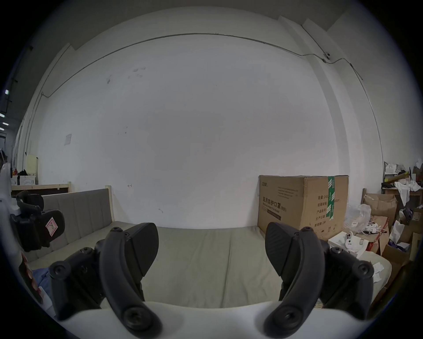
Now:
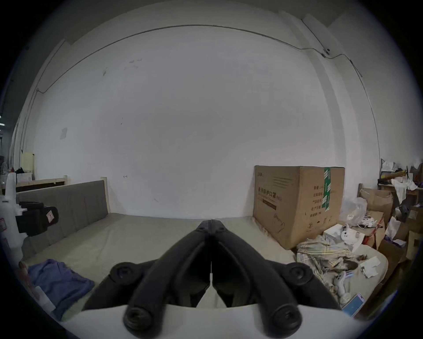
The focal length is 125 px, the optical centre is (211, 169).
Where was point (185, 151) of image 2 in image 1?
[190, 162]
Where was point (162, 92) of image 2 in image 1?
[166, 102]
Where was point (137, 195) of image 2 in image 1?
[141, 204]
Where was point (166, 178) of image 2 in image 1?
[170, 188]
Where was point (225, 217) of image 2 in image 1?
[230, 227]
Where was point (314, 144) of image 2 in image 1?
[317, 151]
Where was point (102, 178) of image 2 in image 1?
[107, 187]
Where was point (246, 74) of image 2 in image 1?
[249, 83]
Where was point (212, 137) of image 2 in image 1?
[216, 148]
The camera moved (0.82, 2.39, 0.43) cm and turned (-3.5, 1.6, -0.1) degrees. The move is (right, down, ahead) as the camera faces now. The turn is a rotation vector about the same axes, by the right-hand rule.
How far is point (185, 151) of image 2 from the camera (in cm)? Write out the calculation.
Match in image 1: (190, 162)
Lens distortion: small
Without the rotation = (190, 162) rotated by (3.5, -1.6, 0.1) degrees = (186, 154)
Parallax in y = 154 - 151 = 3 px, too small to triangulate
Depth ≈ 108.8 cm
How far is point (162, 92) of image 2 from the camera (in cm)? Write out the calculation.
Match in image 1: (166, 102)
Lens distortion: too large to triangulate
Depth ≈ 104.6 cm
